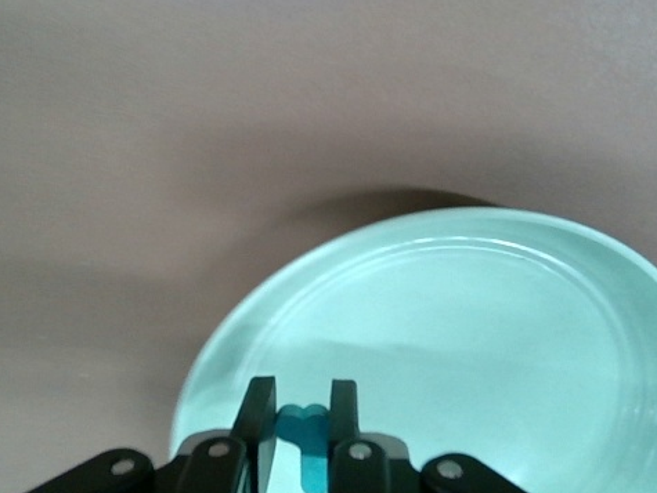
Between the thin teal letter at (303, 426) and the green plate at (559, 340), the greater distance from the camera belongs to the green plate.
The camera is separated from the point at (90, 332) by 20 centimetres.
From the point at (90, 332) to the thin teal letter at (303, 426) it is 10 centimetres.
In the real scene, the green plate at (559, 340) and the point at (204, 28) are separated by 17 centimetres, point to point.
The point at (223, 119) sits 18 centimetres from the camera.
